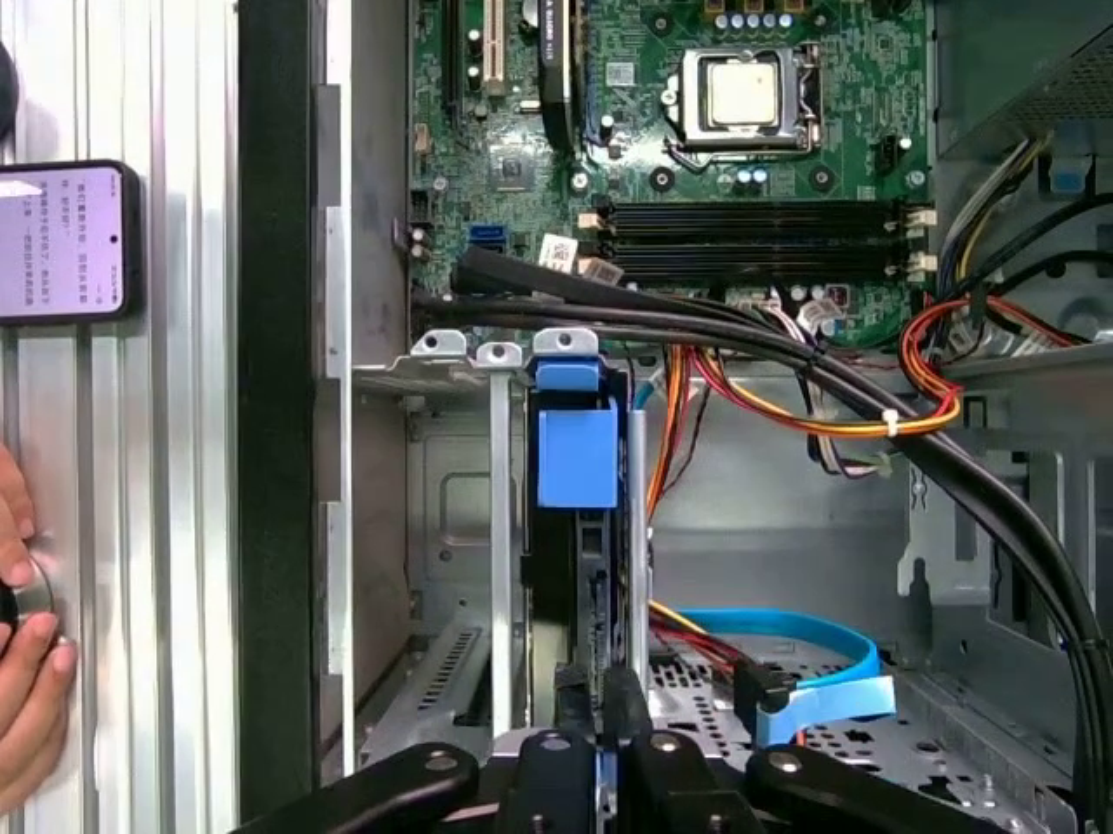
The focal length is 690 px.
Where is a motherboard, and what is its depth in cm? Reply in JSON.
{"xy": [727, 152], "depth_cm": 31.8}
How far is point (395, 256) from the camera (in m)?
0.311
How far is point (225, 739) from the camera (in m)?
0.344
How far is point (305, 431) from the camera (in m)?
0.170
